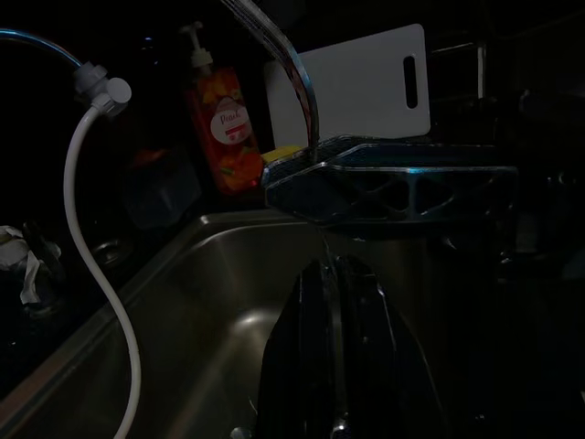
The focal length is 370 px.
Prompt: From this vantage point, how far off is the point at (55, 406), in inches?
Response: Around 15.0 in

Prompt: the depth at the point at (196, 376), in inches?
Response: Around 21.7 in

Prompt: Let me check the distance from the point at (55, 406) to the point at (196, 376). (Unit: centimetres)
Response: Around 20.3 cm

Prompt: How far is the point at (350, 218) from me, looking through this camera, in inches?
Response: Around 4.0 in

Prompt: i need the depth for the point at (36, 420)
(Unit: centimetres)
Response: Around 36.3 cm

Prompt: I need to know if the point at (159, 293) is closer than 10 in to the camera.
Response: No

